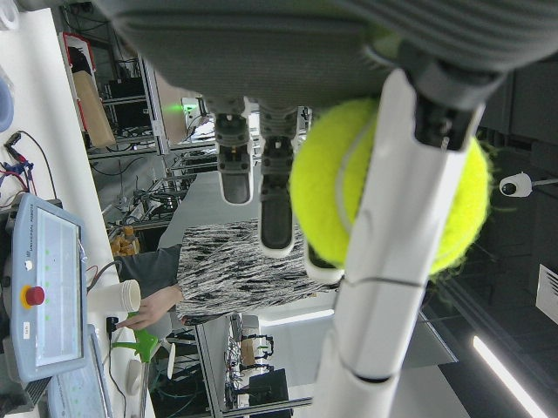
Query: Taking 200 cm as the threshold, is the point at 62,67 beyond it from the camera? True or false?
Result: False.
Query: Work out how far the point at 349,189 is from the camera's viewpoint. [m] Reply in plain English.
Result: The range from the camera to the point at 349,189 is 0.096 m.
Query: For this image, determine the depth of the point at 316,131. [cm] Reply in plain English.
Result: The estimated depth of the point at 316,131 from the camera is 10.0 cm.
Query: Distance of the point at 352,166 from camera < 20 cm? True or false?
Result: True.
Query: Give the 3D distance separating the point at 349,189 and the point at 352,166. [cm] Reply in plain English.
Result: The straight-line distance between the point at 349,189 and the point at 352,166 is 0.5 cm.
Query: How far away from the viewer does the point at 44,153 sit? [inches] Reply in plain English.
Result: In camera coordinates, the point at 44,153 has a depth of 36.6 in.
